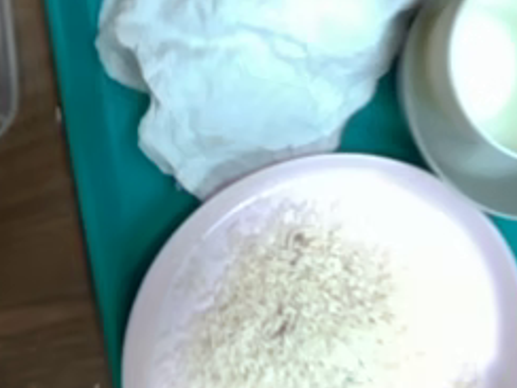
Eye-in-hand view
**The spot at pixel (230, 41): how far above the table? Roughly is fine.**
Its height is 4 centimeters.

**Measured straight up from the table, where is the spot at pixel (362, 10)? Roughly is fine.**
It's 5 centimeters up.

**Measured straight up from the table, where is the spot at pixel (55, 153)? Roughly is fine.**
Its height is 0 centimeters.

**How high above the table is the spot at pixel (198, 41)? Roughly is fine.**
It's 4 centimeters up.

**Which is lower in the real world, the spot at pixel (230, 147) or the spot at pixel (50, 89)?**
It's the spot at pixel (50, 89).

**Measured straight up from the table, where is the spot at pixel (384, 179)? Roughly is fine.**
It's 2 centimeters up.

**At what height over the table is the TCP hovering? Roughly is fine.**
The tips are 22 centimeters up.

